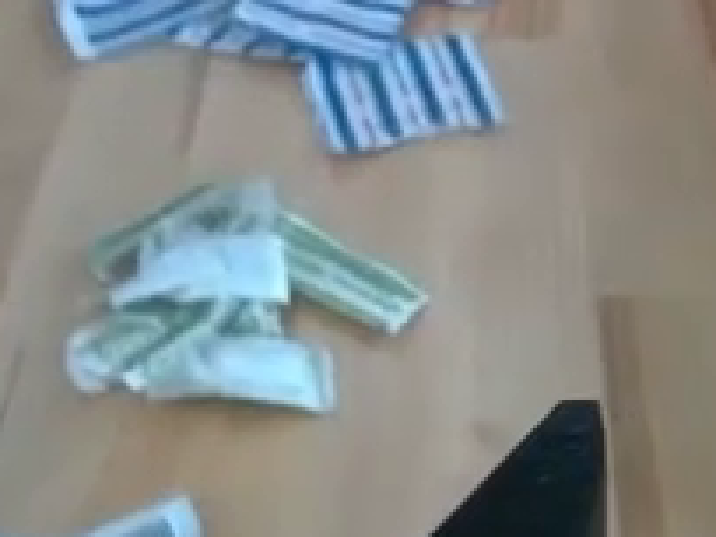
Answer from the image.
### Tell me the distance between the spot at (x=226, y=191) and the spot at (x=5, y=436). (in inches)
About 3.8 in.

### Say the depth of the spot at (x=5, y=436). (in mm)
About 331 mm.

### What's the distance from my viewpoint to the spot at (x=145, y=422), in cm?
About 32.9 cm.

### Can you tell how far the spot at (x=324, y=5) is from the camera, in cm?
About 43.8 cm.

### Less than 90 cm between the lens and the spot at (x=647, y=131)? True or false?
True.

